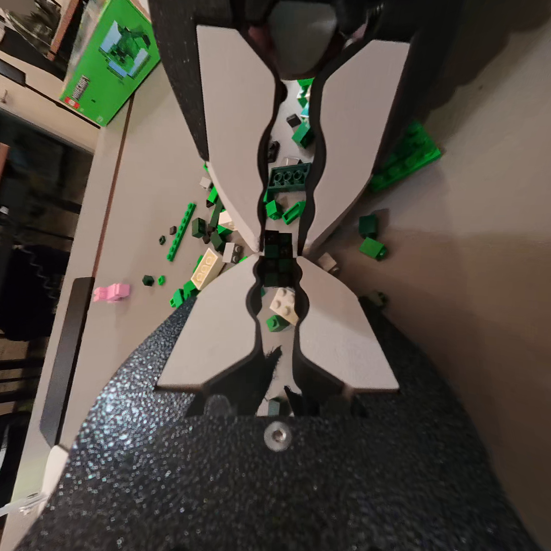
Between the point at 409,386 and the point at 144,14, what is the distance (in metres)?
0.51

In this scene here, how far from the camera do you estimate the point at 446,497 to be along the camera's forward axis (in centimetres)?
4.2

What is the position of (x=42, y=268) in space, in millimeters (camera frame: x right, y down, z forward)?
(-1330, -40, 1320)

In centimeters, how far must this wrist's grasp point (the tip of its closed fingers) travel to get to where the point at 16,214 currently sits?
168.3

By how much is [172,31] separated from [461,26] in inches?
5.68

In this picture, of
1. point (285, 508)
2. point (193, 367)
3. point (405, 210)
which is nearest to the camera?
point (285, 508)

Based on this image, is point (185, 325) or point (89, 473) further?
point (185, 325)

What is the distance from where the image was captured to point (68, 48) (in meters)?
1.81

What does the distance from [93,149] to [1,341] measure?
2.70m

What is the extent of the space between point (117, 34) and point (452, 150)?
1.593 ft

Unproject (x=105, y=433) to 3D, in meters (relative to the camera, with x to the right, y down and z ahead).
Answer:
(-0.039, 0.036, 0.053)

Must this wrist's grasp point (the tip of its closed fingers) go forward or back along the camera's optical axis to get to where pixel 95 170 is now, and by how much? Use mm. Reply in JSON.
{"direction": "forward", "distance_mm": 339}

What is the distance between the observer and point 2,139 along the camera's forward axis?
8.669 ft

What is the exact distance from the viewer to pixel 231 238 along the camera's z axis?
0.19 metres

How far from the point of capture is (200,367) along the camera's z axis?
0.07 m

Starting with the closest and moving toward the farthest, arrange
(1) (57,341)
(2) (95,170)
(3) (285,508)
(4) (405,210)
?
(3) (285,508), (4) (405,210), (1) (57,341), (2) (95,170)

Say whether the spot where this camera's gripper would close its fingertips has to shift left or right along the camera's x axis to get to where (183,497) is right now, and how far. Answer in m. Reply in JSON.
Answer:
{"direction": "left", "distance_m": 0.017}

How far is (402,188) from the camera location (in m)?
0.12

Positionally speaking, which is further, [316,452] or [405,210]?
[405,210]

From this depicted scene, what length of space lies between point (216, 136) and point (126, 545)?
0.11 meters

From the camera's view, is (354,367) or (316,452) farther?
(354,367)

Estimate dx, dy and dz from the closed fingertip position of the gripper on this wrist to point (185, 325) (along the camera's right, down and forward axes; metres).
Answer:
(-0.032, 0.027, -0.062)

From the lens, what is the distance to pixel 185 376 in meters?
0.07

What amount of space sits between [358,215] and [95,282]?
404 mm

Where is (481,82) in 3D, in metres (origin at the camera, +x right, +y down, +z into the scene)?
(0.097, -0.091, 0.109)

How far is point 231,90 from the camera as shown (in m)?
0.08

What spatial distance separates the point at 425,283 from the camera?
4.22 inches
